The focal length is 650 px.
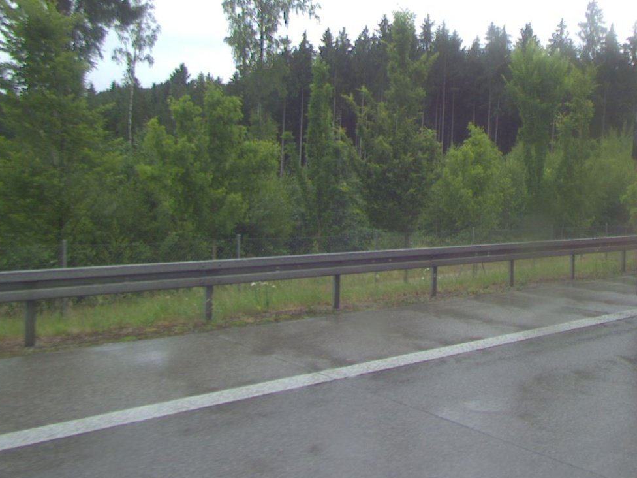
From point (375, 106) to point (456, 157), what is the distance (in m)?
2.57

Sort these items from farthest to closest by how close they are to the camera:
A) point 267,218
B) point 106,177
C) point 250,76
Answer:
point 250,76 > point 267,218 > point 106,177

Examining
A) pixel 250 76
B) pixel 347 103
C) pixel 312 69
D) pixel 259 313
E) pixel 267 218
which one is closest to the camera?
pixel 259 313

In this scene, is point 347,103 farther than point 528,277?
Yes

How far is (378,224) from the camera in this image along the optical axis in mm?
14909

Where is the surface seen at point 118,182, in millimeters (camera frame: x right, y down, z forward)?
(-3295, -916, 11290)

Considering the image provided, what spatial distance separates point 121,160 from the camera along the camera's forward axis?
36.2 feet

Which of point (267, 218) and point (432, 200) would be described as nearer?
point (432, 200)

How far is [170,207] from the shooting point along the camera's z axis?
12.1m

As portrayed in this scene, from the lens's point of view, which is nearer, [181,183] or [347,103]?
[181,183]

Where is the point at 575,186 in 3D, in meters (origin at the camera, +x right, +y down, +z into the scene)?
(7.63, -1.48, 18.42)

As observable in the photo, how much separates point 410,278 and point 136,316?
5.11 m

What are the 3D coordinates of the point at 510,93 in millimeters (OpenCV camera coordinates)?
(5244, -3832, 17137)

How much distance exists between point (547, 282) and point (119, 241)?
1837cm

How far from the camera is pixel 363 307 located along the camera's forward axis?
9358 mm

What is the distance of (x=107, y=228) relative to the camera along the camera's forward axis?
2767cm

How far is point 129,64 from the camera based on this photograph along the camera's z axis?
252 feet

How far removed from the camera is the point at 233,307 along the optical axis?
9.38 m

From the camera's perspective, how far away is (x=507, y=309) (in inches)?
363

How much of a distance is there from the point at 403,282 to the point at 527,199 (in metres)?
6.86

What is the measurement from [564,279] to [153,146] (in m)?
8.34

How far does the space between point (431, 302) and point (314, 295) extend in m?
2.04

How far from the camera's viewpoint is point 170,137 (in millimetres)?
11642
